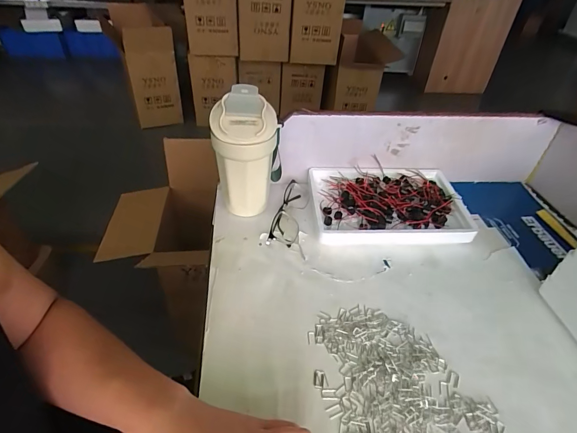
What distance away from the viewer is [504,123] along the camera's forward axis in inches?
22.60

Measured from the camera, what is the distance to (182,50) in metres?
2.495

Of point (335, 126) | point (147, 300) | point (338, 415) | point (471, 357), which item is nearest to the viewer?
point (338, 415)

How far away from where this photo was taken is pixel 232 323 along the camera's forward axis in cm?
40.1

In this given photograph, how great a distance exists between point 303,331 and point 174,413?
0.162 m

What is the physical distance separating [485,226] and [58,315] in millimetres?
604

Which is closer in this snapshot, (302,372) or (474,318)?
(302,372)

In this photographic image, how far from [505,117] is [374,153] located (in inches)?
8.63

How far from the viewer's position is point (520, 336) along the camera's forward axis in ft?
1.335

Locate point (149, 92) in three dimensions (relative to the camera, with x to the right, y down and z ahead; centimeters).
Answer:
(-85.3, -76.2, 212.1)

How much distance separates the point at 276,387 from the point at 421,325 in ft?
0.617

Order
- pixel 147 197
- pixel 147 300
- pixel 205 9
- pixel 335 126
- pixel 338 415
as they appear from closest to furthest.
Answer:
1. pixel 338 415
2. pixel 335 126
3. pixel 147 300
4. pixel 147 197
5. pixel 205 9

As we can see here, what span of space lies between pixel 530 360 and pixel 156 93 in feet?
7.310

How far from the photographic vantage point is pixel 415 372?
0.362m

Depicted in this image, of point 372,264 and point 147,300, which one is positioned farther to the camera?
point 147,300

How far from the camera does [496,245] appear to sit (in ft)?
1.705

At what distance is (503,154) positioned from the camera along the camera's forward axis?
0.613m

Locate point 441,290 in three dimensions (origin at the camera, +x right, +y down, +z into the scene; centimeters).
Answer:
(20.0, 9.8, 45.2)

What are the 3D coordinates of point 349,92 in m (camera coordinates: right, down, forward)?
(0.433, -0.885, 2.465)

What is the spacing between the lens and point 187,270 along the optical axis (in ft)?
2.919

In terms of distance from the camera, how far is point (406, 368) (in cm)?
36.5

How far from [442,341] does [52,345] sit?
0.407 meters
